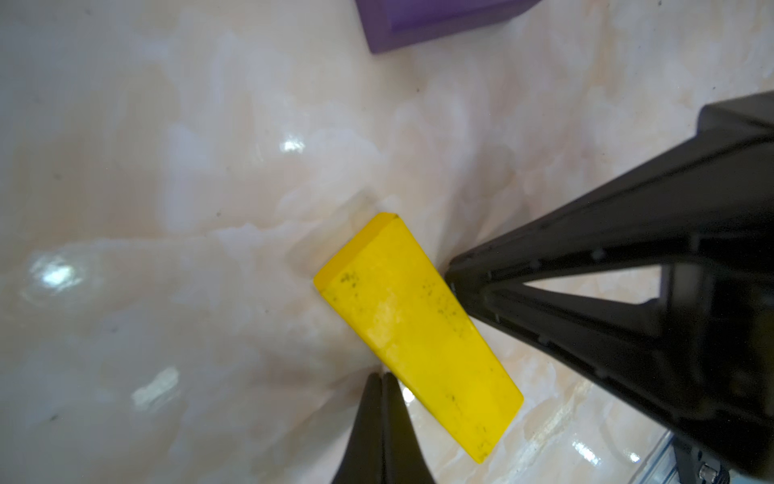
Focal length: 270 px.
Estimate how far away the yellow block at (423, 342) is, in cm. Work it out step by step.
True size ≈ 2.8 cm
Edge pixels: (392, 372), (462, 308)
Apparent size = √((462 − 392)² + (372 − 308)²) = 95 px
Distance from the camera = focal length × true size ÷ apparent size = 270 × 2.8 ÷ 95 = 8.0 cm
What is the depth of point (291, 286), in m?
0.082
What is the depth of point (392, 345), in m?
0.078
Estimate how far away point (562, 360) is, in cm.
8.2
